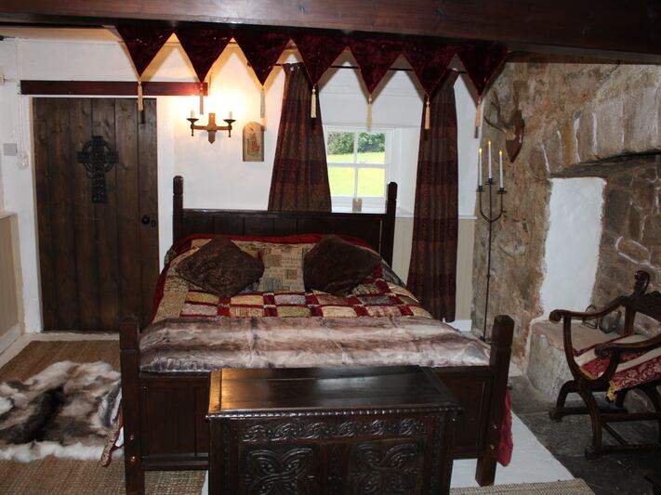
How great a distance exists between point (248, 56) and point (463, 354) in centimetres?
175

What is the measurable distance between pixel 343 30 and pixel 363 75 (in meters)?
0.61

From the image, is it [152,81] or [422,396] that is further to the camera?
[152,81]

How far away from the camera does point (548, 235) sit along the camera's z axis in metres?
4.01

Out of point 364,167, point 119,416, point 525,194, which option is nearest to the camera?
point 119,416

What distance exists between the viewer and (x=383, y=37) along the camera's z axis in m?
2.55

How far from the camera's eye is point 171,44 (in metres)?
4.38

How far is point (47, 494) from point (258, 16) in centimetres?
231

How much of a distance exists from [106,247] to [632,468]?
3851 mm

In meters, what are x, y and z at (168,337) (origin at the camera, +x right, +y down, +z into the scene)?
(-0.76, 0.42, 2.84)

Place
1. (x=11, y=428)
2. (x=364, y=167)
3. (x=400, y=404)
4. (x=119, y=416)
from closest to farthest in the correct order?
(x=400, y=404), (x=119, y=416), (x=11, y=428), (x=364, y=167)

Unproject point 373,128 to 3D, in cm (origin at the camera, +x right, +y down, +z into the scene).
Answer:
(35, -97, 497)

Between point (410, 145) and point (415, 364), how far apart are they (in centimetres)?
255

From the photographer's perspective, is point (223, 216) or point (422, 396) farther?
point (223, 216)

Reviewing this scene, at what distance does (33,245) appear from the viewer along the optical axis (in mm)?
4679

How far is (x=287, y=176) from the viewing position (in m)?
4.60

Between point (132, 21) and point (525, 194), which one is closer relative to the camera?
point (132, 21)

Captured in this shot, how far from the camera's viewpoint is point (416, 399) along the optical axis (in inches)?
89.8

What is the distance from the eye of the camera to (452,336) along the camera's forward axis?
3.08m

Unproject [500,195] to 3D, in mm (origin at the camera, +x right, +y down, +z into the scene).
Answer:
(1294, -396, 4620)

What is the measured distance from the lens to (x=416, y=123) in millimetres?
4812

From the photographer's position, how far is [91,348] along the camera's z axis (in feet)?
14.7

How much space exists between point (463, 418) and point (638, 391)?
5.09 feet
